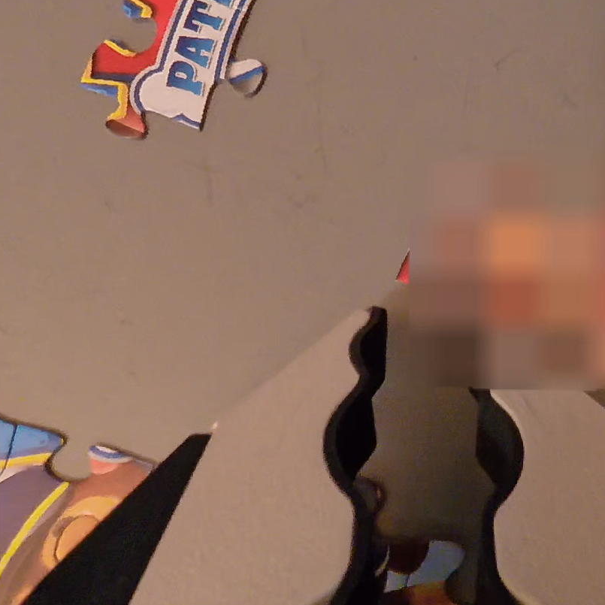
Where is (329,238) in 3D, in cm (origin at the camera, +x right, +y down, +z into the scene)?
(0.9, -1.6, 16.8)

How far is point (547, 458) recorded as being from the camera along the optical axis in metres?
0.083

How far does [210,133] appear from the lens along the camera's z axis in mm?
180

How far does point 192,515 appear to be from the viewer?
8.4 cm

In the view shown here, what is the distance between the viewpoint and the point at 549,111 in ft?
0.569

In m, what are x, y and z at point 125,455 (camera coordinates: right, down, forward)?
(-0.040, 0.038, 0.155)

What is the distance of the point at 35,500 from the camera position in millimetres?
155

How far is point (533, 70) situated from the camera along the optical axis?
17.8cm

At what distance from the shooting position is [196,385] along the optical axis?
159 millimetres

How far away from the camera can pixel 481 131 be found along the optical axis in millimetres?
173

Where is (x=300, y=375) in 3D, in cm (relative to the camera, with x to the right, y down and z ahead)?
(0.1, 1.4, 11.2)

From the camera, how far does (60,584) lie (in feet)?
0.250
